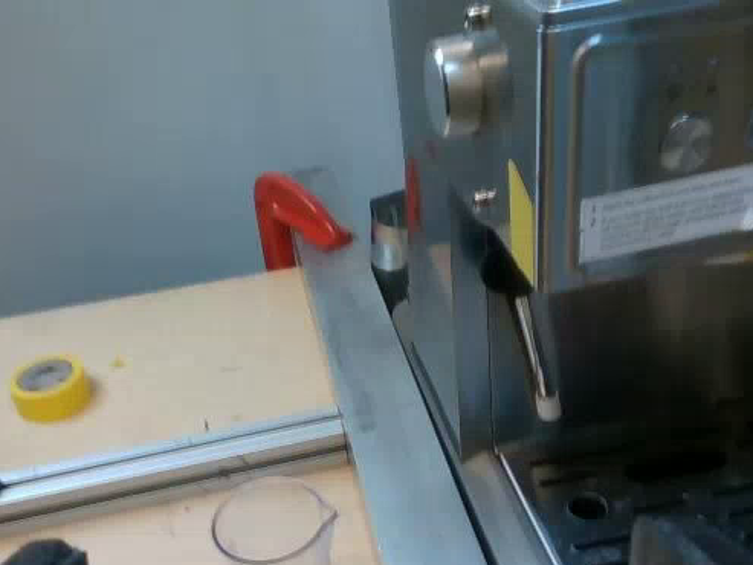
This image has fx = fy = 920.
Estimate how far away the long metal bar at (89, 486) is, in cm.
58.5
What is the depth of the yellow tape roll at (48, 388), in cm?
66.1
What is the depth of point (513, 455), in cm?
51.4
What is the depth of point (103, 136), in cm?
85.2
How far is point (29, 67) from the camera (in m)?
0.811
